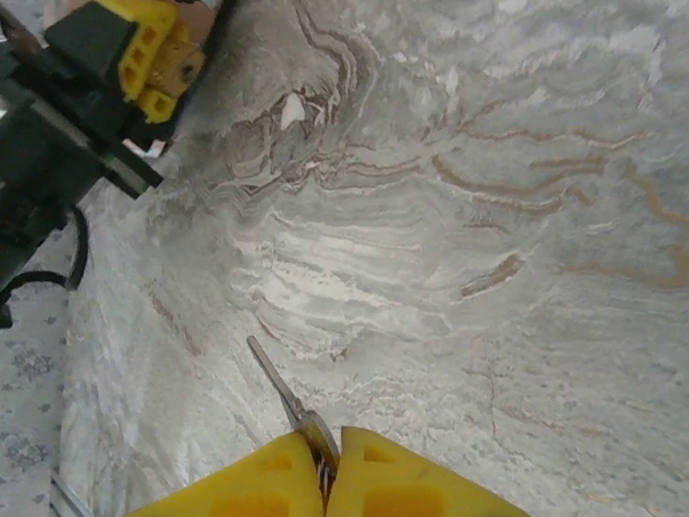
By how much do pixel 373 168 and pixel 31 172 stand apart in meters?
0.174

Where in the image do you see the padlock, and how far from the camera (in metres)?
[179,73], 0.290 metres

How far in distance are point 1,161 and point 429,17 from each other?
212 millimetres

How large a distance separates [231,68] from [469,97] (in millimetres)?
200

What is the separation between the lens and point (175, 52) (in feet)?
0.935

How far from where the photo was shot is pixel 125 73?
0.871ft

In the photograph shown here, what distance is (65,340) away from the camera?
69.1cm

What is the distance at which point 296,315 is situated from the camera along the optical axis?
24.8cm

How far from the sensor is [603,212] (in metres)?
0.140

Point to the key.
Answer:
[292, 404]

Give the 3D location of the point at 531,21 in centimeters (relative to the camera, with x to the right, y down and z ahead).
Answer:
(5.7, -7.2, 16.2)

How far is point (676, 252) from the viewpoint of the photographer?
0.413 ft

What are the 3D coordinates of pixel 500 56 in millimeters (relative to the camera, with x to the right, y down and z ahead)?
(50, -65, 170)

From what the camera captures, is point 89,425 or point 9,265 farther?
point 89,425

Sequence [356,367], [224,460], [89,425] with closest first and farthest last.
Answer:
[356,367] < [224,460] < [89,425]

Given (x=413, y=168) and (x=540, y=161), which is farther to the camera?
(x=413, y=168)

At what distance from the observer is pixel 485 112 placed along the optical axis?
172 millimetres

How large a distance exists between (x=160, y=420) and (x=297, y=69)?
264mm

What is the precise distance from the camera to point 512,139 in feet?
0.538
